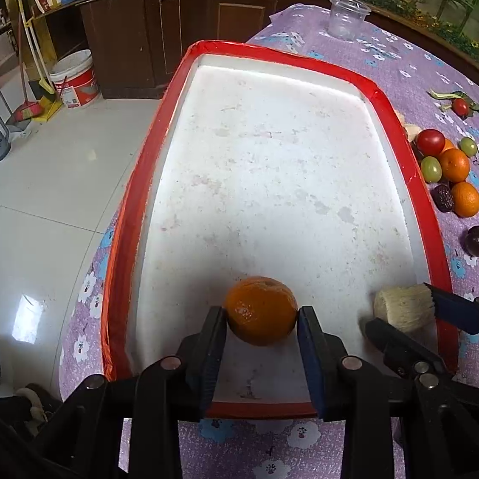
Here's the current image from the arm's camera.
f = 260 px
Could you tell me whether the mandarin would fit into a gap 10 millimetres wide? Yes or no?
no
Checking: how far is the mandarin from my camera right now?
Around 112 millimetres.
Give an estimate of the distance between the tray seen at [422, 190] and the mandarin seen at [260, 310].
Estimated: 166 millimetres.
